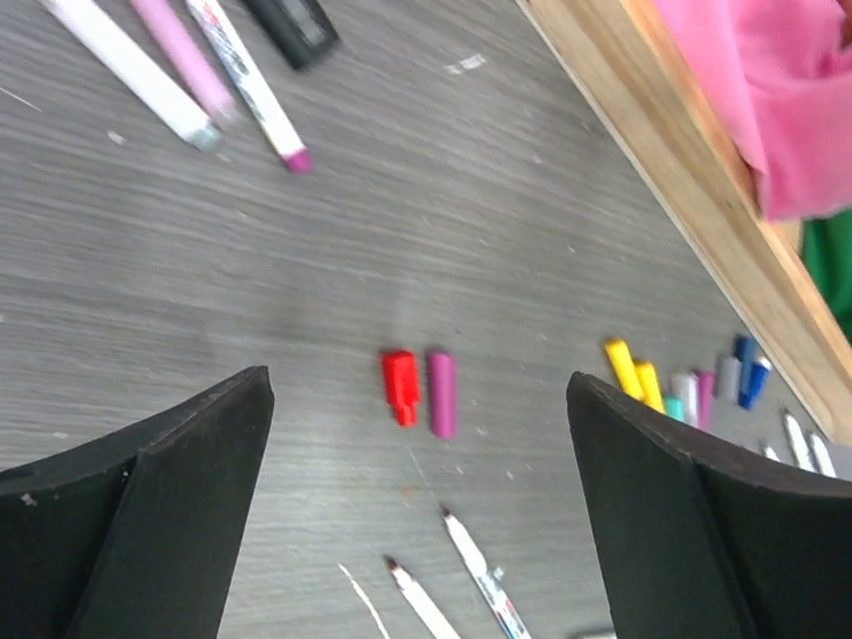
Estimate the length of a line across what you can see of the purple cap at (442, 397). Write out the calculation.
Real size ~ 4.2 cm
Opposite edges: (440, 353), (445, 438)
Apparent size = sqrt((445 - 440)**2 + (438 - 353)**2) = 85 px
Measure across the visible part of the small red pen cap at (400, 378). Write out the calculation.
Real size ~ 3.6 cm
Opposite edges: (397, 351), (406, 427)
Apparent size = sqrt((406 - 397)**2 + (427 - 351)**2) = 77 px
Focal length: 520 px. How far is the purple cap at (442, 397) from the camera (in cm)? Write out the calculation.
Depth = focal length * real size / apparent size = 520 * 4.2 / 85 = 25.7 cm
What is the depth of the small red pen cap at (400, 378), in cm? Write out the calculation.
Depth = focal length * real size / apparent size = 520 * 3.6 / 77 = 24.3 cm
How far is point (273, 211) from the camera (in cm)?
21.4
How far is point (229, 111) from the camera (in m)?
0.201
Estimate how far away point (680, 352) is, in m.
0.355
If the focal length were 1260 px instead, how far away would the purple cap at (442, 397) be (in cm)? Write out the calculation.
Depth = focal length * real size / apparent size = 1260 * 4.2 / 85 = 62.3 cm
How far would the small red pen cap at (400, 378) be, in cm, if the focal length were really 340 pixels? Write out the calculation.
Depth = focal length * real size / apparent size = 340 * 3.6 / 77 = 15.9 cm
